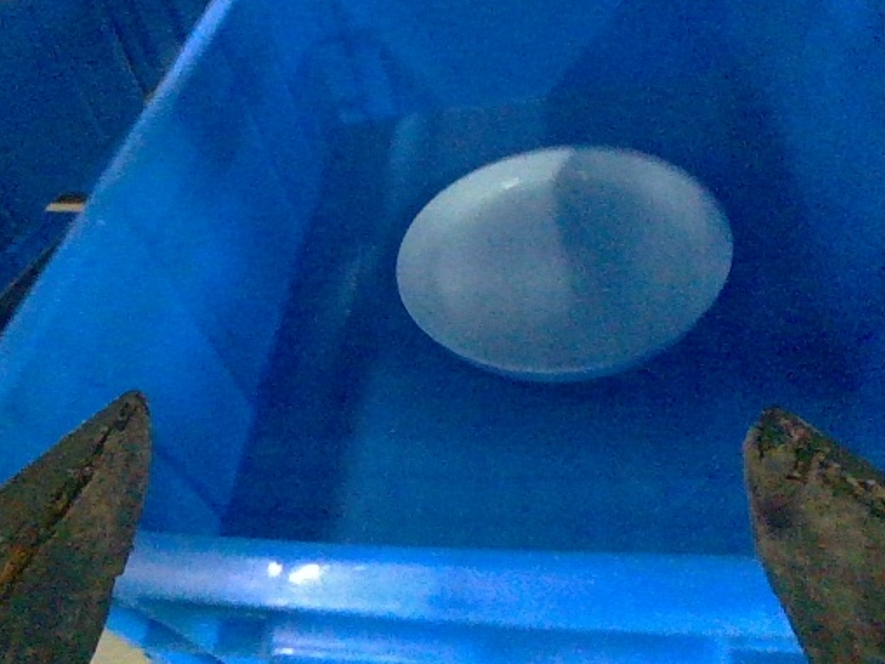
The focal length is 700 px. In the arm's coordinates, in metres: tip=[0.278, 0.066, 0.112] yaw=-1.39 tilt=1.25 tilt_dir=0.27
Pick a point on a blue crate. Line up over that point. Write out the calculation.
Blue crate: at (366, 497)
Going straight down, the gripper lands at: (503, 567)
Offset right in the picture ≈ -0.081 m
Offset up in the picture ≈ 0.092 m
Picture right, in the arm's axes = (cos(yaw), sin(yaw)) = (cos(-1.39), sin(-1.39)) = (0.180, -0.984)
Picture up, in the arm's axes = (-sin(yaw), cos(yaw)) = (0.984, 0.180)
Move = offset right · picture right + offset up · picture up = -0.081 · (0.180, -0.984) + 0.092 · (0.984, 0.180) = (0.076, 0.096) m
Target = tip + move = (0.278, 0.066) + (0.076, 0.096) = (0.354, 0.162) m
Length of the move = √(0.076² + 0.096²) = 0.122 m
Lined up before moving (within 0.02 m)? 0.122 ≥ 0.02, so no
